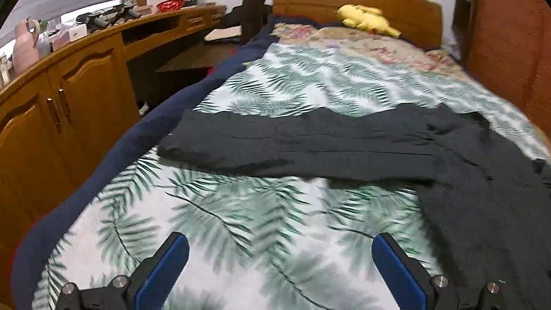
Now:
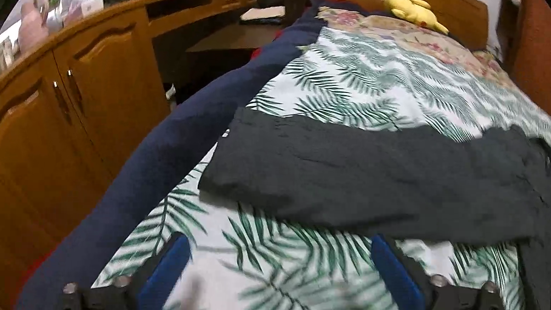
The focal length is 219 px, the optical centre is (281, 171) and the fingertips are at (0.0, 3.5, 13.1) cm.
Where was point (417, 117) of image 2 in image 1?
[320, 104]
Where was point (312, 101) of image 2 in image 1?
[240, 103]
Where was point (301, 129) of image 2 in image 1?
[224, 120]
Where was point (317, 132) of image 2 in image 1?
[234, 120]
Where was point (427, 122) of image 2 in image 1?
[328, 107]
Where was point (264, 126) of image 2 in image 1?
[201, 119]
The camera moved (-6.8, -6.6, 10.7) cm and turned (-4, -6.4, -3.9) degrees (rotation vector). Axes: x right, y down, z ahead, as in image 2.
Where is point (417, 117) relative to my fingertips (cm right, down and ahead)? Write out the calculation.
Same point in image 1: (320, 104)
Lens distortion: too large to triangulate
Estimated depth ≈ 24.6 cm
Right of the camera ≈ 18.2 cm
Down from the camera ≈ -7.3 cm
From the fingertips = (right, down, depth) - fingertips = (18.2, -7.3, 24.6) - (0.0, 3.5, 13.1) = (18.2, -10.8, 11.5) cm
If I closed now, would that point be between the fingertips? no
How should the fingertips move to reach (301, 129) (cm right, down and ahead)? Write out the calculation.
Same point in image 1: (224, 120)
Lens distortion: too large to triangulate
Estimated depth ≈ 22.8 cm
Right of the camera = (x - centre x) × depth / focal length = (301 - 281) × 22.8 / 219 = 2.1 cm
Down from the camera = (y - centre y) × depth / focal length = (129 - 171) × 22.8 / 219 = -4.4 cm
From the fingertips = (right, down, depth) - fingertips = (2.1, -4.4, 22.8) - (0.0, 3.5, 13.1) = (2.1, -7.9, 9.7) cm
If I closed now, would that point be between the fingertips? no
